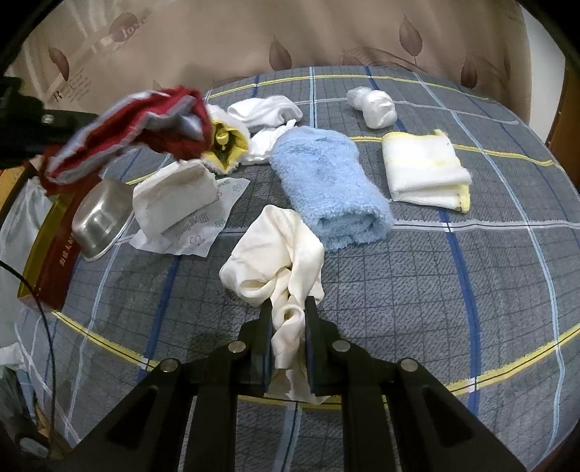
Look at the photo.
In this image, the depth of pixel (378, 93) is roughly 18.8 centimetres.
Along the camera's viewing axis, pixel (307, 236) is 11.1 centimetres out.
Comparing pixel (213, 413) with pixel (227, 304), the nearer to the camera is pixel (213, 413).
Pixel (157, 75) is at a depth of 31.8 centimetres.
